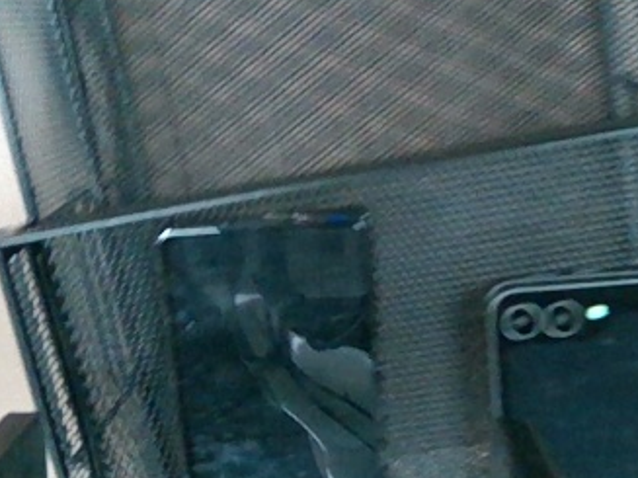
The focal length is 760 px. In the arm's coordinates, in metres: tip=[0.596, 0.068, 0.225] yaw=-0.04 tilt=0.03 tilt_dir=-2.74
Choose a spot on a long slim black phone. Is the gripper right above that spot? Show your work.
Long slim black phone: at (274, 356)
Going straight down, the gripper lands at: (299, 296)
Error right in the image ≈ -0.009 m
Error up in the image ≈ -0.022 m
Image right, in the arm's axes = (cos(yaw), sin(yaw)) = (cos(-0.04), sin(-0.04)) = (0.999, -0.040)
Image up, in the arm's axes = (-sin(yaw), cos(yaw)) = (0.040, 0.999)
Move = error right × image right + error up × image up = -0.009 × (0.999, -0.040) + (-0.022) × (0.040, 0.999) = (-0.010, -0.022) m
Target = tip + move = (0.596, 0.068) + (-0.010, -0.022) = (0.586, 0.046) m
Length of the move = √((-0.010)² + (-0.022)²) = 0.024 m
Lined up (within 0.02 m)? 0.024 ≥ 0.02, so no
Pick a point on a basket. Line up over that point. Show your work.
Basket: at (377, 180)
Going straight down, the gripper lands at: (299, 296)
Error right in the image ≈ 0.026 m
Error up in the image ≈ 0.043 m
Image right, in the arm's axes = (cos(yaw), sin(yaw)) = (cos(-0.04), sin(-0.04)) = (0.999, -0.040)
Image up, in the arm's axes = (-sin(yaw), cos(yaw)) = (0.040, 0.999)
Move = error right × image right + error up × image up = 0.026 × (0.999, -0.040) + 0.043 × (0.040, 0.999) = (0.028, 0.042) m
Target = tip + move = (0.596, 0.068) + (0.028, 0.042) = (0.624, 0.110) m
Length of the move = √(0.028² + 0.042²) = 0.050 m
Lined up before moving (within 0.02 m)? 0.050 ≥ 0.02, so no
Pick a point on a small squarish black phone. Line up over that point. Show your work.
Small squarish black phone: at (598, 381)
Going straight down, the gripper lands at: (299, 296)
Error right in the image ≈ 0.100 m
Error up in the image ≈ -0.026 m
Image right, in the arm's axes = (cos(yaw), sin(yaw)) = (cos(-0.04), sin(-0.04)) = (0.999, -0.040)
Image up, in the arm's axes = (-sin(yaw), cos(yaw)) = (0.040, 0.999)
Move = error right × image right + error up × image up = 0.100 × (0.999, -0.040) + (-0.026) × (0.040, 0.999) = (0.099, -0.030) m
Target = tip + move = (0.596, 0.068) + (0.099, -0.030) = (0.695, 0.038) m
Length of the move = √(0.099² + (-0.030)²) = 0.103 m
Lined up before moving (within 0.02 m)? 0.103 ≥ 0.02, so no
